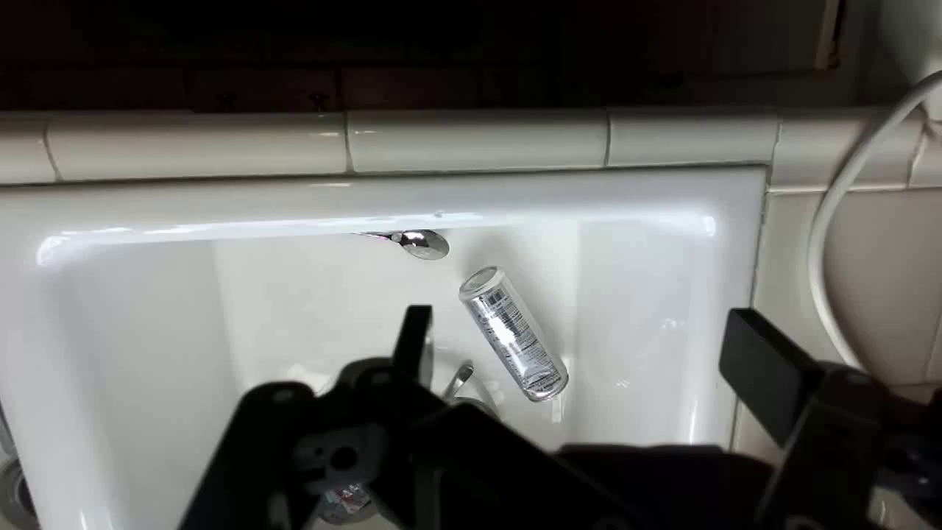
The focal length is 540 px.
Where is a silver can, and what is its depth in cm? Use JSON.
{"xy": [514, 336], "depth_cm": 52.9}
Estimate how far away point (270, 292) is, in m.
0.510
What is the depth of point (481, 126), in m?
0.293
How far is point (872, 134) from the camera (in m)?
0.335
